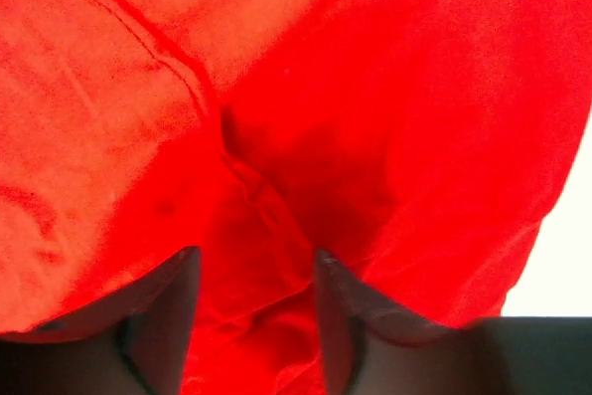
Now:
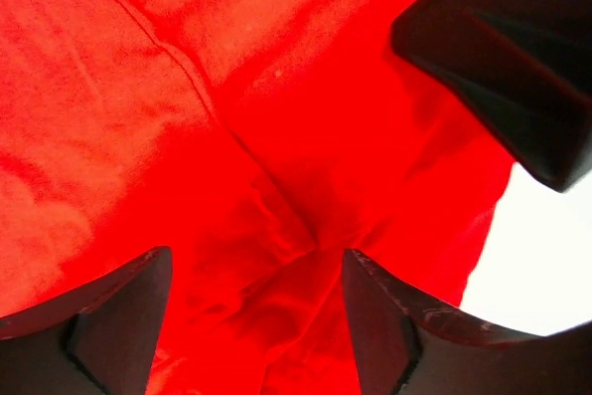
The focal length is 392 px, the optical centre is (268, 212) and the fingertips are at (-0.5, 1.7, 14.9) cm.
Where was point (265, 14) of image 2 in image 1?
[278, 12]
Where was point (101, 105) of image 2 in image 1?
[101, 127]
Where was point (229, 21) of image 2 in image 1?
[239, 24]
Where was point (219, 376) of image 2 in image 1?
out of view
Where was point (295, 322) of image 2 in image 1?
[307, 343]
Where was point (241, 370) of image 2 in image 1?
[253, 392]
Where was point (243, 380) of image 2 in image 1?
out of view
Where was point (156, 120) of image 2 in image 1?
[154, 142]
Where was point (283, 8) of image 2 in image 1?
[297, 3]
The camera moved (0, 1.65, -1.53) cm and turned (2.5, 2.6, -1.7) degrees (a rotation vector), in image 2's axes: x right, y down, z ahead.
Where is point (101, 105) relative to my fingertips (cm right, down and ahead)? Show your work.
In image 1: (101, 127)
Lens distortion: small
With the camera's turn undone = (101, 127) rotated by (-2.5, -2.6, 1.7) degrees = (84, 138)
Shift in y = 138 - 105 = 33 px
Pixels from centre = 138 - 212 = -74 px
Depth = (focal length * move down - pixels from centre * move ahead) / shift = (392 * 1.65 - (-74) * (-1.53)) / 33 = (646.8 - 113.22) / 33 = 533.58 / 33 = 16.2 cm
Right of the camera = (x - centre x) * depth / focal length = (101 - 268) * 16.2 / 392 = -6.9 cm
Down from the camera = (y - centre y) * depth / focal length = (105 - 212) * 16.2 / 392 = -4.4 cm
From the fingertips = (right, down, depth) - fingertips = (-6.9, -4.4, 16.2) - (-0.5, 1.7, 14.9) = (-6.4, -6.1, 1.3) cm
Would the fingertips close on that exact spot? no
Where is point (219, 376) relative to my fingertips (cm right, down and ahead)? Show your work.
In image 1: out of view, so can't triangulate
Estimated depth ≈ 20.1 cm
Right of the camera = (x - centre x) * depth / focal length = (219 - 268) * 20.1 / 392 = -2.5 cm
Down from the camera = (y - centre y) * depth / focal length = (376 - 212) * 20.1 / 392 = 8.4 cm
From the fingertips = (right, down, depth) - fingertips = (-2.5, 8.4, 20.1) - (-0.5, 1.7, 14.9) = (-2.0, 6.7, 5.2) cm
Would the fingertips close on that exact spot? no
